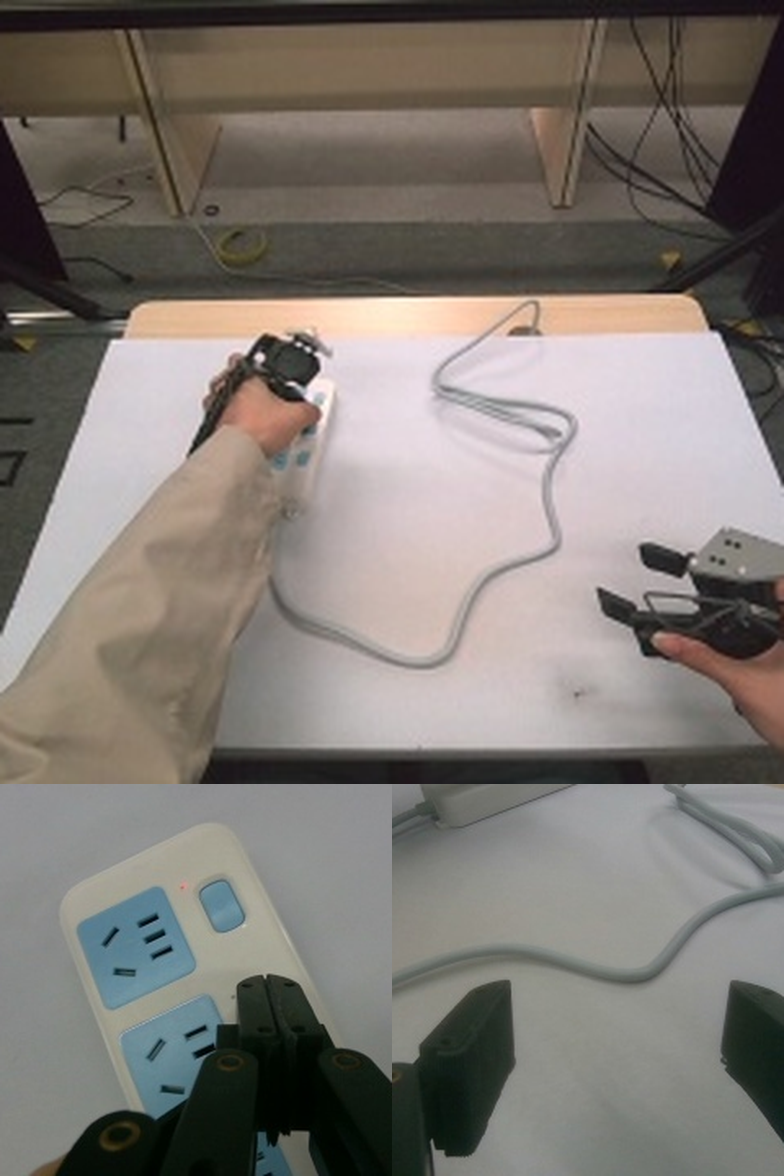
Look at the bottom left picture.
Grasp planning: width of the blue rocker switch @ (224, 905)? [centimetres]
1.2 centimetres
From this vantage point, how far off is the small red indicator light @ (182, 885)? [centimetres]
12.4 centimetres
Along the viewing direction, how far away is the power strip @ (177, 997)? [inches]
4.6 inches
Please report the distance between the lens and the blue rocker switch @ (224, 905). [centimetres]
12.1 centimetres
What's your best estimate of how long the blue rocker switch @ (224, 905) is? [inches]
0.7 inches
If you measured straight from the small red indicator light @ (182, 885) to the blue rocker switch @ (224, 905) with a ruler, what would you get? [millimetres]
17 millimetres
